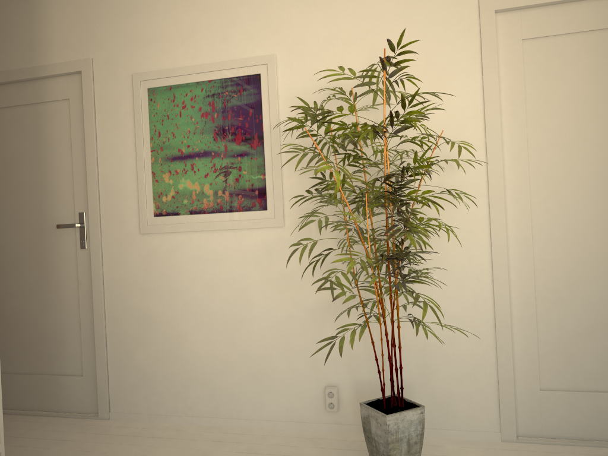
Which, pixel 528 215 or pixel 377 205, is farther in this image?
pixel 528 215

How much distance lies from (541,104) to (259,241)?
4.88 ft

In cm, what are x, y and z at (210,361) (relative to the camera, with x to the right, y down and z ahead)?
(-50, 73, 279)

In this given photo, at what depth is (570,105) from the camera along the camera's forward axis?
2.36 m

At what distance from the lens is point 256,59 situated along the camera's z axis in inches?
106

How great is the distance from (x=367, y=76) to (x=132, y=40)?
1.46 meters

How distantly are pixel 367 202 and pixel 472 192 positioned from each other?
562 millimetres

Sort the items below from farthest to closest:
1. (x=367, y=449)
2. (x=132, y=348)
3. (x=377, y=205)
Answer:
(x=132, y=348) → (x=367, y=449) → (x=377, y=205)

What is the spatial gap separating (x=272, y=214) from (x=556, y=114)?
141 cm

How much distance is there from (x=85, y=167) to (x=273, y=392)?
164 cm

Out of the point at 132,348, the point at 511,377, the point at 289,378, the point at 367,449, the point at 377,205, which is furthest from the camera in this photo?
the point at 132,348

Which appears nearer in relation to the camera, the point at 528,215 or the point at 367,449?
the point at 367,449

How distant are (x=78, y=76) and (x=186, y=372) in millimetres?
1781

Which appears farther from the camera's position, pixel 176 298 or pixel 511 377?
pixel 176 298

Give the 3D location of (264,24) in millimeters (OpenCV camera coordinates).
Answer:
(-202, -1022, 2690)

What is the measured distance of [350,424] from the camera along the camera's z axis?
260 cm

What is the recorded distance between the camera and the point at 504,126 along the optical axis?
2.42 metres

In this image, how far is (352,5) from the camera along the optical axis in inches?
101

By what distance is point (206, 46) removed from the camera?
9.11 feet

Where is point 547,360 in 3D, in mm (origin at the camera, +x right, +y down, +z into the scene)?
(1107, 619, 2396)

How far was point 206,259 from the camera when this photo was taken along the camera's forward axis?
9.15 ft

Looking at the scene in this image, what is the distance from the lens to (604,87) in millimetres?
2321

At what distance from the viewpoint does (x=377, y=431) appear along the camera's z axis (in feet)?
7.02
